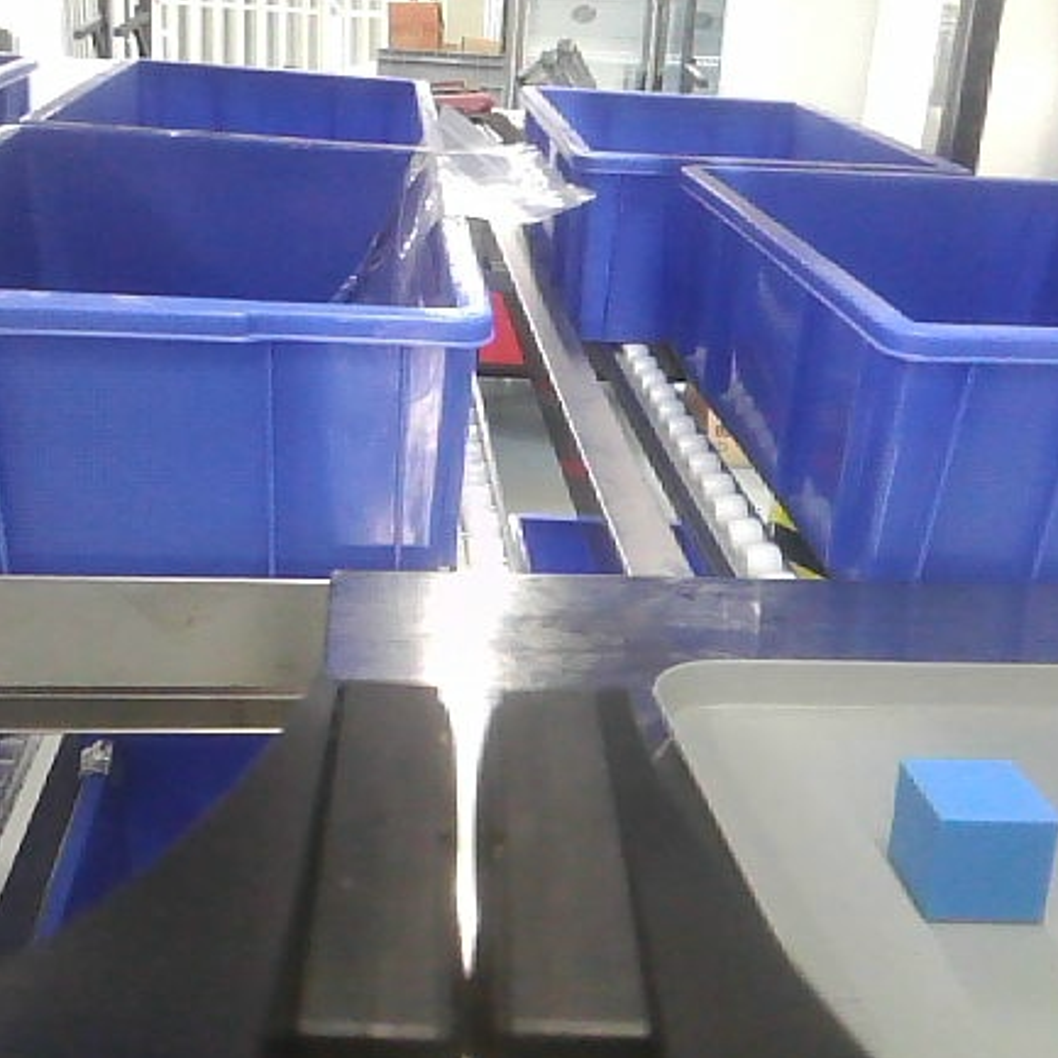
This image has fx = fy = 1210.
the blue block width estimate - 2 in
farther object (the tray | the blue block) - The tray
